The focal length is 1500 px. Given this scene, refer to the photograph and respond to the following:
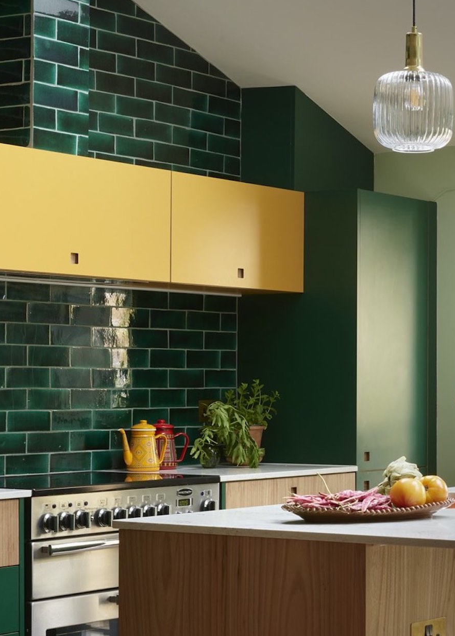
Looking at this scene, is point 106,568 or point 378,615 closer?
point 378,615

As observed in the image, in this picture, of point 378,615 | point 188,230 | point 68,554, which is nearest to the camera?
point 378,615

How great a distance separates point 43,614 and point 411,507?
178 cm

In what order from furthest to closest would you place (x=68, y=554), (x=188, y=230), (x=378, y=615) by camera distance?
(x=188, y=230)
(x=68, y=554)
(x=378, y=615)

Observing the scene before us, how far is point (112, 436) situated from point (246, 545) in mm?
2665

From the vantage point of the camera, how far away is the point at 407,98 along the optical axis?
153 inches

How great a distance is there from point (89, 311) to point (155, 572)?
8.29 ft

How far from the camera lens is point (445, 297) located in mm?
7118

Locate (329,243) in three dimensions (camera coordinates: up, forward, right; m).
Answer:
(0.33, 6.68, 0.45)

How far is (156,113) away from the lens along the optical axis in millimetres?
6489

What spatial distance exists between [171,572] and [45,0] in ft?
8.78

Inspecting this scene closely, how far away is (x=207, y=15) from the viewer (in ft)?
21.2

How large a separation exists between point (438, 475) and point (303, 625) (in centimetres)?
367

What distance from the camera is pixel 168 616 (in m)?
3.71

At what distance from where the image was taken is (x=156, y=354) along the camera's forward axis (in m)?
6.47

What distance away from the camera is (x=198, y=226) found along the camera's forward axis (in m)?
6.16

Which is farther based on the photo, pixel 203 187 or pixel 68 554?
pixel 203 187

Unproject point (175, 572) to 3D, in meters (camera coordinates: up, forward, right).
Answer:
(-0.63, 3.70, -0.13)

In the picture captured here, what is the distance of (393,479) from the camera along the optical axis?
393 cm

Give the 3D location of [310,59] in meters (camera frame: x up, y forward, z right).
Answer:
(1.13, 6.63, 0.37)

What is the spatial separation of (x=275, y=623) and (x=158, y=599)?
0.36m

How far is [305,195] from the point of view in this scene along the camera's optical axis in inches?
267
